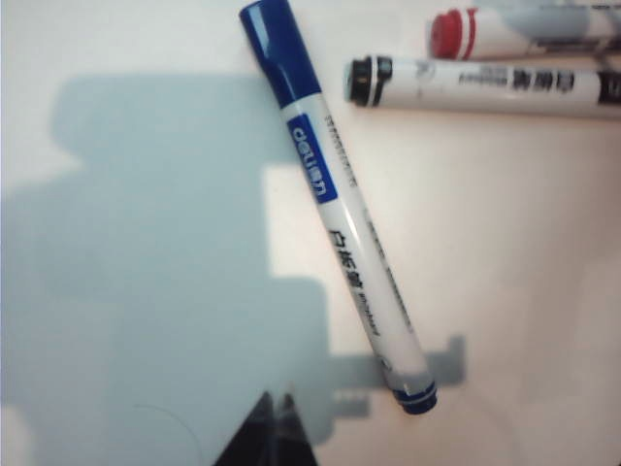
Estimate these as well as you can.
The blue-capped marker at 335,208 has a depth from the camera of 14 cm.
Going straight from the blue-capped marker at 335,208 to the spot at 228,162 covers 4 cm.
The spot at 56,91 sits 14 cm from the camera.
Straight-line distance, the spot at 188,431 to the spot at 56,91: 13 cm.
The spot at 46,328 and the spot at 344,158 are 12 cm apart.
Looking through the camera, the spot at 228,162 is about 15 cm away.
